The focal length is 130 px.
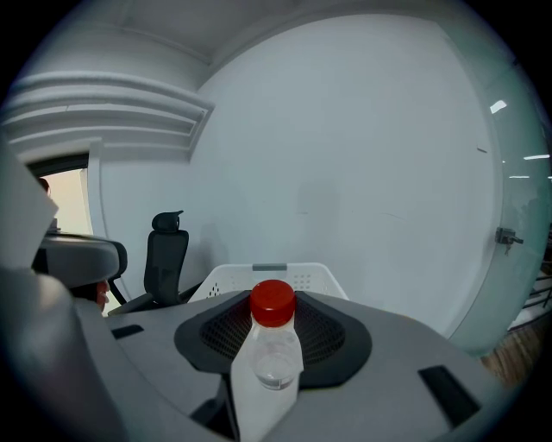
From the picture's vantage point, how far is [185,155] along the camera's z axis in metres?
1.12

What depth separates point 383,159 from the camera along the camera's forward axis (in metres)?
0.46

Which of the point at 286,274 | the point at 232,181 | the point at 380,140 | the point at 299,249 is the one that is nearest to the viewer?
the point at 286,274

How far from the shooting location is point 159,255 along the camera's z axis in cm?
73.8

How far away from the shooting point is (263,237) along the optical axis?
89.0 cm

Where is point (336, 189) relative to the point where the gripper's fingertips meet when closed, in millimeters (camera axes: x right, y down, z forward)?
(315, -234, 494)

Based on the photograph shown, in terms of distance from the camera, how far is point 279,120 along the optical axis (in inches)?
25.37

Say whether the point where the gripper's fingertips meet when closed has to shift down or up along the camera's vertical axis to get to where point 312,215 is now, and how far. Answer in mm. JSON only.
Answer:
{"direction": "up", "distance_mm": 110}

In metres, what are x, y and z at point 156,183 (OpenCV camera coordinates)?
(-1.107, -0.399, 0.944)

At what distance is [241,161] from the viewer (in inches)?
32.97

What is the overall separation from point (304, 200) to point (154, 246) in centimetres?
110.4

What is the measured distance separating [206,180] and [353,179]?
113.8 cm

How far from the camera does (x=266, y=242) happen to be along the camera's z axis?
2.907 ft

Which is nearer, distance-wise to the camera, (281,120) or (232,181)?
(281,120)

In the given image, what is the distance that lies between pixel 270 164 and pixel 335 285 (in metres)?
0.72

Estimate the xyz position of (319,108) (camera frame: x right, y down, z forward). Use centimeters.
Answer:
(23.4, -61.5, 52.6)

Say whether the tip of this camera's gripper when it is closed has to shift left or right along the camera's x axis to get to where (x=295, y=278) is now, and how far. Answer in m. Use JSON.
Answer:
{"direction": "right", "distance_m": 0.057}

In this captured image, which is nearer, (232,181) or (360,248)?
(360,248)

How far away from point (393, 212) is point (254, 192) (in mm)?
793

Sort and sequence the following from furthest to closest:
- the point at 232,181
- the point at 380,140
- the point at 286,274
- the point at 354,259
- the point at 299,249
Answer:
the point at 232,181, the point at 299,249, the point at 354,259, the point at 380,140, the point at 286,274

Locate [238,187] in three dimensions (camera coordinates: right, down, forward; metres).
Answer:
(-0.262, -0.276, 0.904)

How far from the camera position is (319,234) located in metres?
0.69

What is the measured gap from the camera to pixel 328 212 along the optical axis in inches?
25.48

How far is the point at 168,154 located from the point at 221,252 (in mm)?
1124

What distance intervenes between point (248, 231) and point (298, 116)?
807 millimetres

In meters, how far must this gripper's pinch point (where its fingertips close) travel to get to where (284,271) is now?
0.20

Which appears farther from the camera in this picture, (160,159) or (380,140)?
(160,159)
